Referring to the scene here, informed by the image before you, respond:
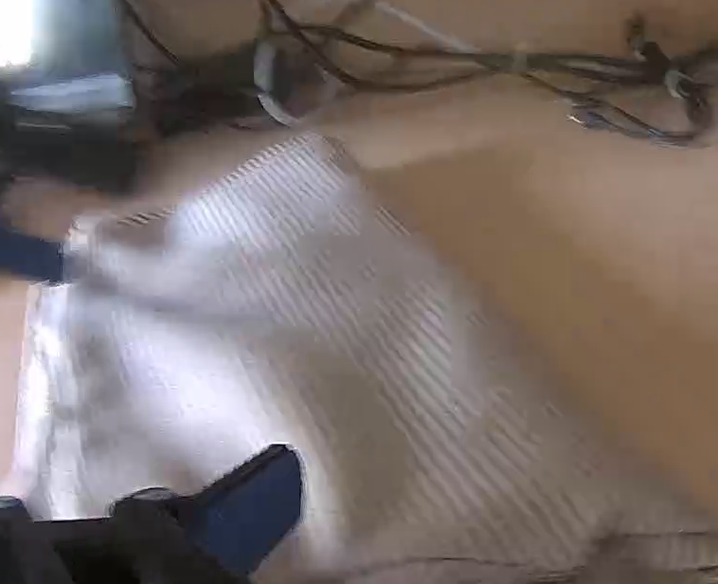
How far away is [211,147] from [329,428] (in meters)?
0.324

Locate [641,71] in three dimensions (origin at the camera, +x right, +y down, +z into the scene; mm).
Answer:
(182, -148, 428)

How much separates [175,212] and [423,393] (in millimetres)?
186

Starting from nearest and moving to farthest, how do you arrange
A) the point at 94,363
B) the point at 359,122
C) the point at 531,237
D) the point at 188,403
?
1. the point at 188,403
2. the point at 94,363
3. the point at 531,237
4. the point at 359,122

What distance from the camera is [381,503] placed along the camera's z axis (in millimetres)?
210

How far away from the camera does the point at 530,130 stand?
41.9cm

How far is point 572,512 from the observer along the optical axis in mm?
193

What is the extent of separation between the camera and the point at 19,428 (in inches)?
11.71

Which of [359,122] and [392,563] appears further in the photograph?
[359,122]

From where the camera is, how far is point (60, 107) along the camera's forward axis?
0.394 metres

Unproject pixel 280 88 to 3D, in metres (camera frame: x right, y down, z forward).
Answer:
(-0.058, -0.138, 0.475)

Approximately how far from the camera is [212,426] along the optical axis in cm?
24.6

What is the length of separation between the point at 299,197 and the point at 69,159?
0.493 ft

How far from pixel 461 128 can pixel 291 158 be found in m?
0.131

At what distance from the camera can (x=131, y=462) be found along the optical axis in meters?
0.244

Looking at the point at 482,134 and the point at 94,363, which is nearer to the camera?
the point at 94,363

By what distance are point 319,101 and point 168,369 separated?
0.959 feet

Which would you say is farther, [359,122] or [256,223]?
[359,122]

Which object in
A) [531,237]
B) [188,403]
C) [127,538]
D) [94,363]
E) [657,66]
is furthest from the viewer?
[657,66]

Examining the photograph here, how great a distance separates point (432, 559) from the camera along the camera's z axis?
0.195m

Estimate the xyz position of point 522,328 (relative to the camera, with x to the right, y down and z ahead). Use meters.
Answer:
(0.066, 0.015, 0.281)

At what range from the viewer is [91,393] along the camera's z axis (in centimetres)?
27.7

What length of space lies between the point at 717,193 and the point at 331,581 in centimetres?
26.6
